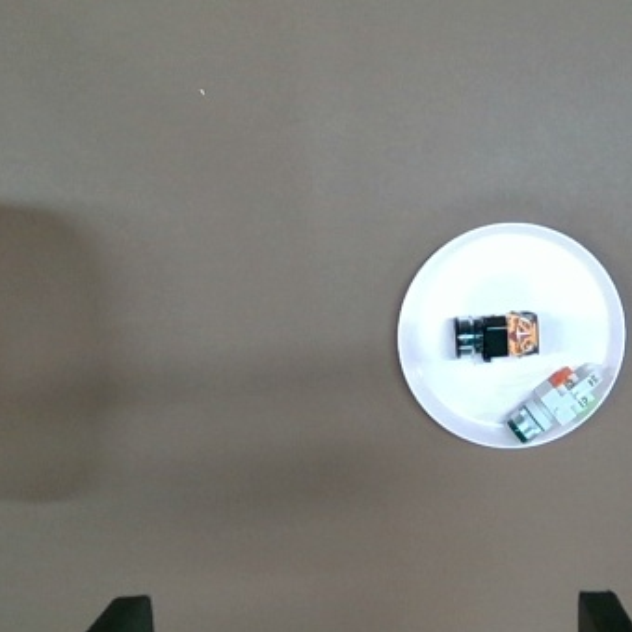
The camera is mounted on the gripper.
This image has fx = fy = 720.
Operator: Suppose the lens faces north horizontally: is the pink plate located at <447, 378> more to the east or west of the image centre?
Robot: East.
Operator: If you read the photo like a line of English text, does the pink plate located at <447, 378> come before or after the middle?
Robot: After.
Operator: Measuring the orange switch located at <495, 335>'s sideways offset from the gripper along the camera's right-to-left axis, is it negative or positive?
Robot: Negative.
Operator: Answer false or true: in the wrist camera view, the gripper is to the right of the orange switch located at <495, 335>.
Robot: False.
